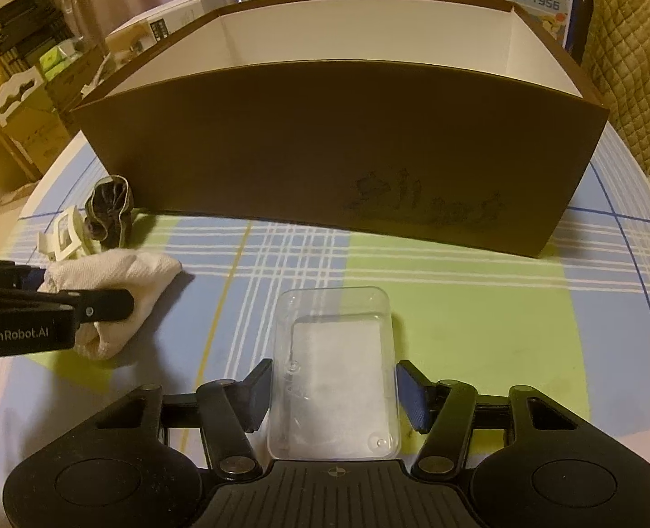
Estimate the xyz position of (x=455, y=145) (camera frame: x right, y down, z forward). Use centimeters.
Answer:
(6.3, -5.8, 14.9)

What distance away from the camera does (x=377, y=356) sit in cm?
14.9

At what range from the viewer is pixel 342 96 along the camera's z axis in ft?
0.475

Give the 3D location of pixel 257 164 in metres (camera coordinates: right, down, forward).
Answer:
(-0.041, -0.061, 0.198)

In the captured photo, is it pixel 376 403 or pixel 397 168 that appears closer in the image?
pixel 376 403

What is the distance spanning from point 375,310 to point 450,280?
2.44 inches

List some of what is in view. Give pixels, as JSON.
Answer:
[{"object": "clear plastic case", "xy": [337, 372]}]

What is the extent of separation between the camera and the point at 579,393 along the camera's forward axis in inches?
5.53

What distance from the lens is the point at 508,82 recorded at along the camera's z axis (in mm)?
112

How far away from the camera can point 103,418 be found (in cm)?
6.4

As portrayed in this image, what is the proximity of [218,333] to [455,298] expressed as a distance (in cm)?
14.3

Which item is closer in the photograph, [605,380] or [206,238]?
[605,380]

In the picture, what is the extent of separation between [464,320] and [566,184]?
9.6 centimetres

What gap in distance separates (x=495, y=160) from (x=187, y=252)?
21.3cm

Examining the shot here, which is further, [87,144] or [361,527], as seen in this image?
[87,144]

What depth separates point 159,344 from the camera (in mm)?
197

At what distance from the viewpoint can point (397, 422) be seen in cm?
13.0

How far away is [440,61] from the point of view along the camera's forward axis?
1.030 ft
